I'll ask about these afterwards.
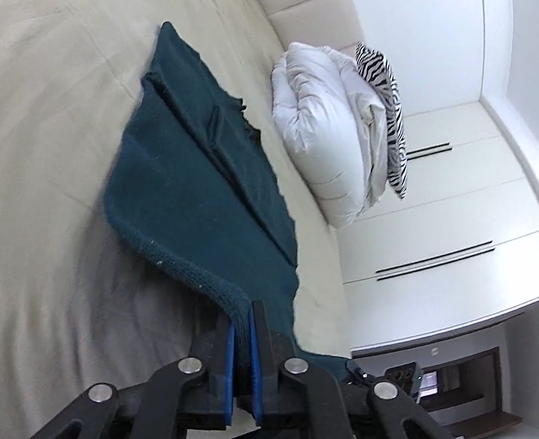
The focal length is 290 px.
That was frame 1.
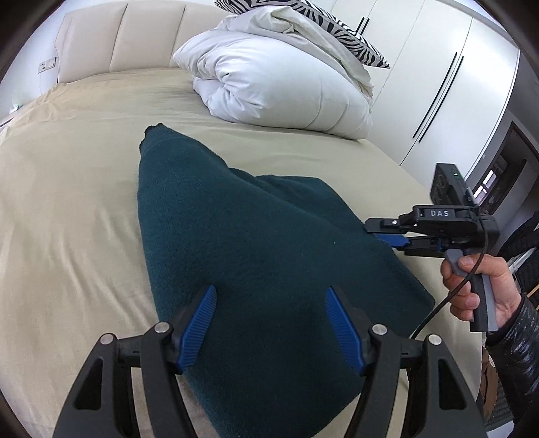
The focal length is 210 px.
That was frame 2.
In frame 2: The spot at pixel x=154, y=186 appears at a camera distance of 158 millimeters.
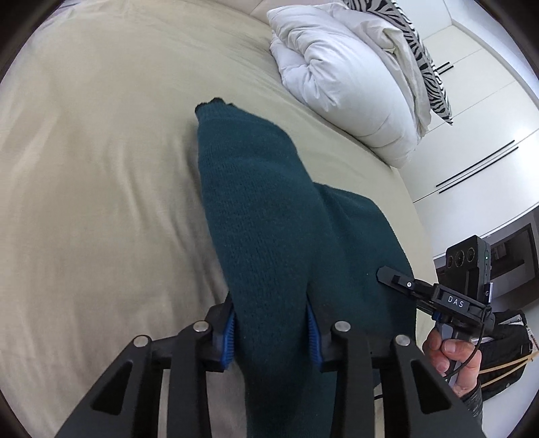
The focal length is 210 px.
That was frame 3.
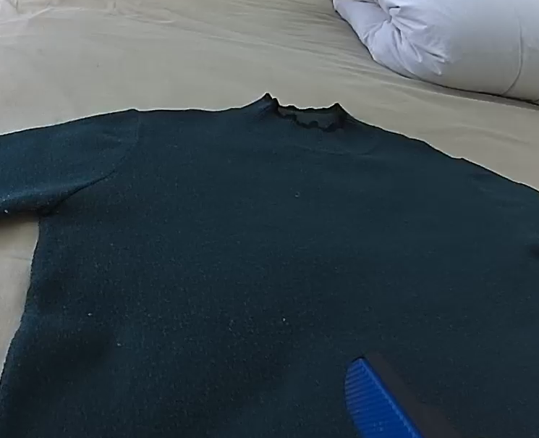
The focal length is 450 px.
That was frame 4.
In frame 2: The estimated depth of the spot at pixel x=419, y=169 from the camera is 1227 millimeters.
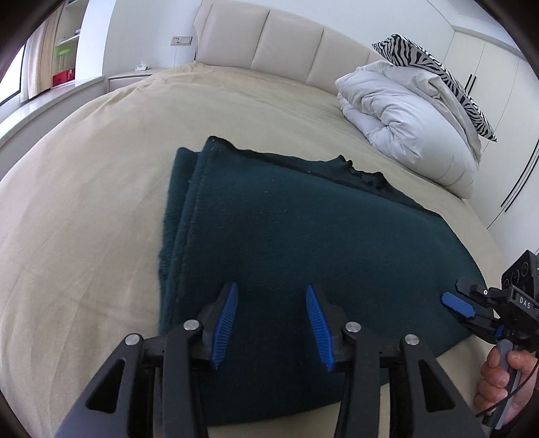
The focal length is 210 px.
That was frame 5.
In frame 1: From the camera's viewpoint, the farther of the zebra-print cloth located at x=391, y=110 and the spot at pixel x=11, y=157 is the zebra-print cloth located at x=391, y=110.
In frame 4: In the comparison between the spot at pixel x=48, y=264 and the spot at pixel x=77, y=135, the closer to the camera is the spot at pixel x=48, y=264.
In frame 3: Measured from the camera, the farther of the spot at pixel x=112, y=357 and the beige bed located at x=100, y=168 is the beige bed located at x=100, y=168.
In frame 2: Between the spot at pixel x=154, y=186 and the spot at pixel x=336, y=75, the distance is 549 millimeters.
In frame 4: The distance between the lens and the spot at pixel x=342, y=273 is 295 millimeters.
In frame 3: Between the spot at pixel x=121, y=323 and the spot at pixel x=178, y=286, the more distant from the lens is the spot at pixel x=178, y=286.
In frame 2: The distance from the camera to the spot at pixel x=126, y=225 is 155 millimeters.
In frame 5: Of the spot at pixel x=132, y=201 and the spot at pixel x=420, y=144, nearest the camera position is the spot at pixel x=132, y=201.
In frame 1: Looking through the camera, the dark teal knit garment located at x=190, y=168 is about 309 millimeters away.
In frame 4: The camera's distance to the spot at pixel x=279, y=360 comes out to 225 millimeters.
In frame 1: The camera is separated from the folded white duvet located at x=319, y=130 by 806 millimeters.
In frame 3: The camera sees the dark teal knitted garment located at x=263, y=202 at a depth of 121 millimeters.
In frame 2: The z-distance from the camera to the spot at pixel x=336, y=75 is 423 millimeters.
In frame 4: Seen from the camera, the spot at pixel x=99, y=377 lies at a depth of 206 millimeters.
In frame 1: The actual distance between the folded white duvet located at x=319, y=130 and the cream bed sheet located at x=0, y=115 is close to 783 millimeters.
